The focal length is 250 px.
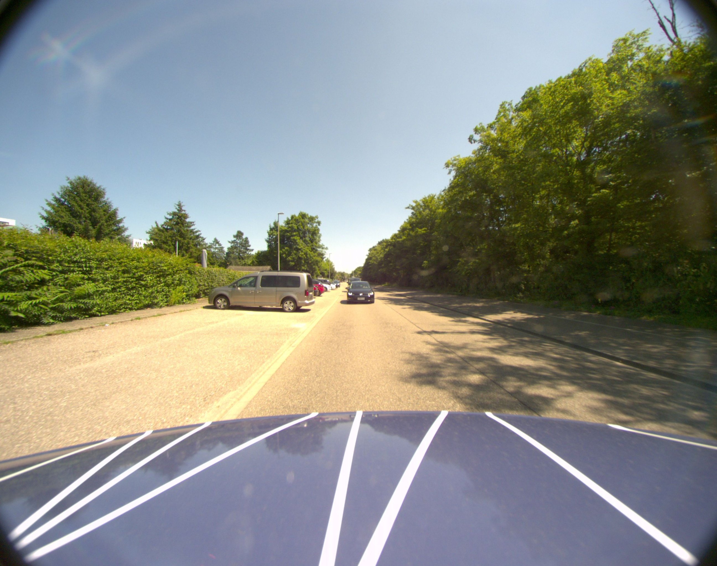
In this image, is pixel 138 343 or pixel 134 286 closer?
pixel 138 343

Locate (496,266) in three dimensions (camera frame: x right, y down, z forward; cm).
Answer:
(998, -145, 1840)

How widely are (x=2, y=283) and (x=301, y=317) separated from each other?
25.8 feet

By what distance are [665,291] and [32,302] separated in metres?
18.6

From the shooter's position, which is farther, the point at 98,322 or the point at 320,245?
the point at 320,245

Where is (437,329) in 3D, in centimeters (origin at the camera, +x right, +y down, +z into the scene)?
(252, 142, 823)

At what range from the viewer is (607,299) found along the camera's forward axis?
501 inches

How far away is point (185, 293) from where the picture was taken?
12.6 metres

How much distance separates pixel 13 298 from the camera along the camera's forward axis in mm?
6282

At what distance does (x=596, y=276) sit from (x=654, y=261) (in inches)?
126

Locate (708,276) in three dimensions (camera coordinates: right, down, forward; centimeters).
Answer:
(1090, -29, 788)

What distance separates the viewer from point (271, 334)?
743cm

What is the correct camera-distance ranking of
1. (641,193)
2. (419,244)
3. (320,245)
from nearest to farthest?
(641,193) → (419,244) → (320,245)

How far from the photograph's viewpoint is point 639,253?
32.2ft

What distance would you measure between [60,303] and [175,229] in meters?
33.5

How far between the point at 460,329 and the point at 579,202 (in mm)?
10215

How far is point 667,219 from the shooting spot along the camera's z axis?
7.10m

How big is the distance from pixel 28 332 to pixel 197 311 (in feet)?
16.0

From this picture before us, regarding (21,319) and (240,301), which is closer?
(21,319)

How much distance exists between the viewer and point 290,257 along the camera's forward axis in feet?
150

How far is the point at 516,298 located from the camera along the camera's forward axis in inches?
611

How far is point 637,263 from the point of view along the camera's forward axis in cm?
930

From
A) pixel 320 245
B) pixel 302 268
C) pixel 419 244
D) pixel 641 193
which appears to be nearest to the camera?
pixel 641 193
